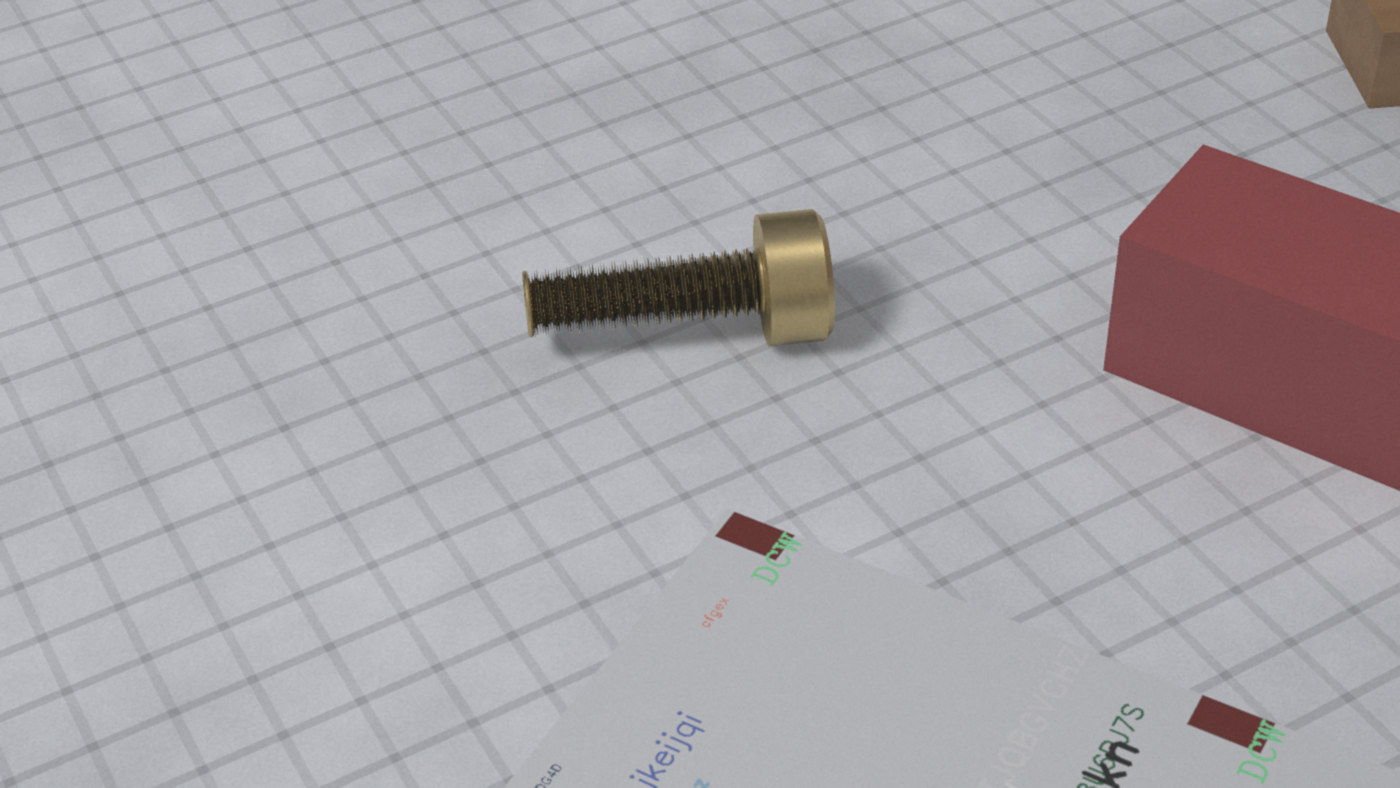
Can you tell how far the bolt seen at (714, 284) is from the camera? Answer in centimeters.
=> approx. 49.7 cm
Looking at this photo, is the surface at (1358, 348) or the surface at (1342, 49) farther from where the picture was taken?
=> the surface at (1342, 49)
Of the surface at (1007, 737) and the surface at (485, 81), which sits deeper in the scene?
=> the surface at (485, 81)
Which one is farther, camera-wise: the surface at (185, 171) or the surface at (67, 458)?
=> the surface at (185, 171)
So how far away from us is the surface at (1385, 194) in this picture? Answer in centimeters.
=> approx. 54.3 cm
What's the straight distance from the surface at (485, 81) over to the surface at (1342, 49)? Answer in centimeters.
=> approx. 23.1 cm
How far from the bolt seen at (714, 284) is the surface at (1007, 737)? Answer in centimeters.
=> approx. 14.7 cm
